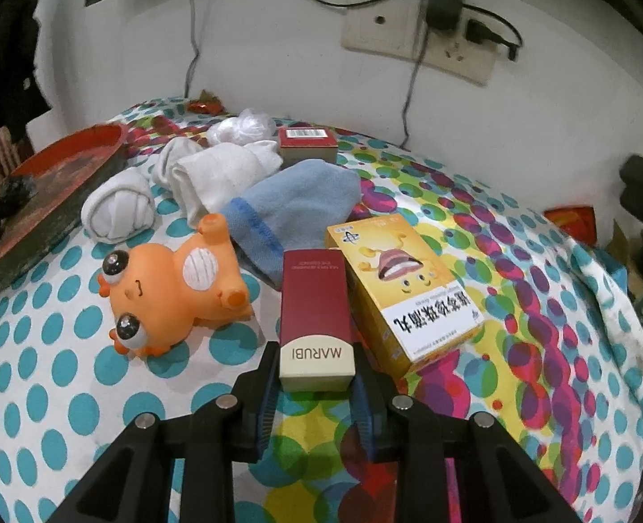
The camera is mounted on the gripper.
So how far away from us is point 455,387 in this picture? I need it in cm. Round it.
The camera is 12 centimeters from point 455,387.
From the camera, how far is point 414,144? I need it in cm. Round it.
Maybe 31 centimeters.
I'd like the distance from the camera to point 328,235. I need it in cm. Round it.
Estimated at 15 centimeters.
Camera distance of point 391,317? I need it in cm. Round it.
About 11 centimeters.
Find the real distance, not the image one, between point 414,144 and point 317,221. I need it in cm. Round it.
22 centimeters
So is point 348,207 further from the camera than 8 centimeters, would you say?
Yes
